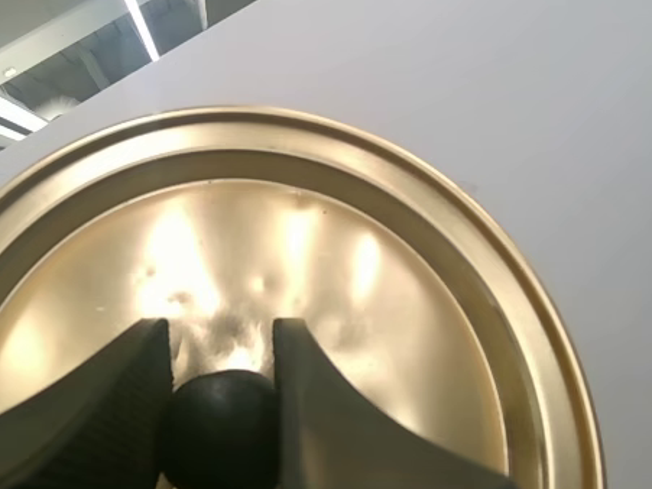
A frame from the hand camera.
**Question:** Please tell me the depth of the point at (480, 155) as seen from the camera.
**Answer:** 27.7 centimetres

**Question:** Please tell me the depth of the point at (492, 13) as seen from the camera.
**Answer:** 30.8 centimetres

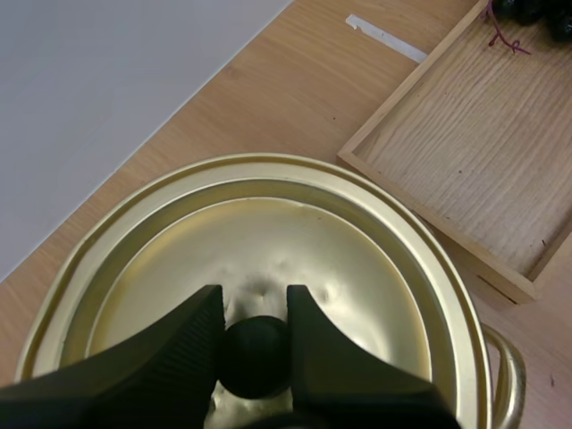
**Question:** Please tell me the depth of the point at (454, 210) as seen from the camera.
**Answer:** 24.9 centimetres

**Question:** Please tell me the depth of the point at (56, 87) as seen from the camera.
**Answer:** 34.1 centimetres

